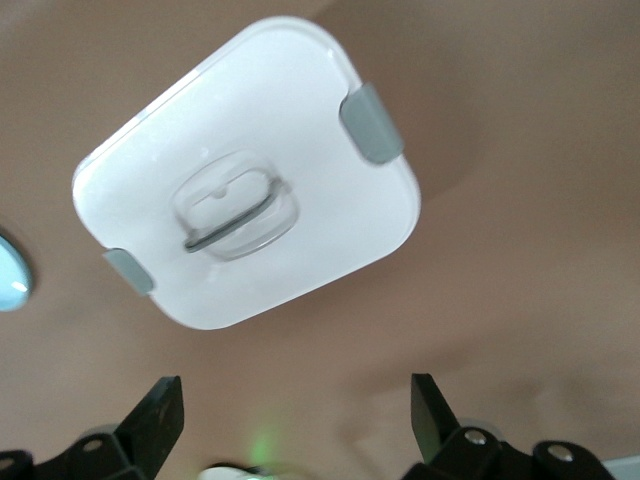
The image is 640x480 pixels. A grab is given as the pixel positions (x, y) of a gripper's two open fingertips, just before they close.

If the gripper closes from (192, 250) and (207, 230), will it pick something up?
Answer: No

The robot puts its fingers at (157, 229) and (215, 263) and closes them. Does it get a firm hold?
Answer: No

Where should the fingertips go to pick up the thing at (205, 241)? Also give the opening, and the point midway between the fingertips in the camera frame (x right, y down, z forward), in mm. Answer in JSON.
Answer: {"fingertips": [[201, 223], [218, 250]], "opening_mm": 34, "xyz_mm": [-116, -5, 400]}

